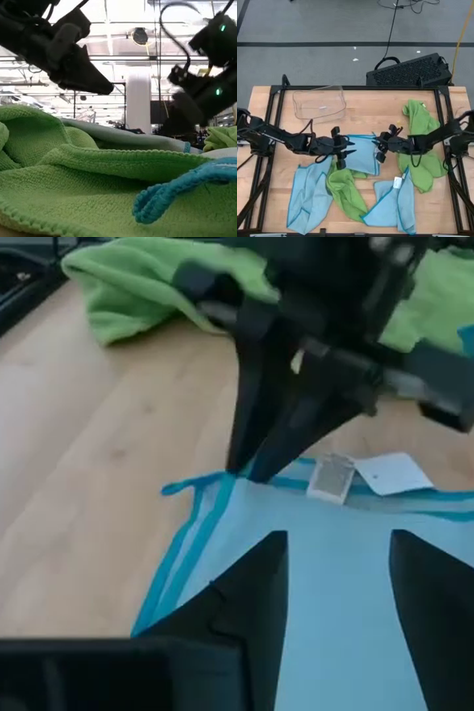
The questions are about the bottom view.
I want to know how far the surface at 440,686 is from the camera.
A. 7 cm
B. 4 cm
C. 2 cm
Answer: A
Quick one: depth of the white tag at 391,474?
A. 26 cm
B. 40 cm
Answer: A
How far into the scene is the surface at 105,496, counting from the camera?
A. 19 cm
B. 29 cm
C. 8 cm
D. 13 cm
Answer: B
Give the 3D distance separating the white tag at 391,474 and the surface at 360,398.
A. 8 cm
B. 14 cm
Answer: A
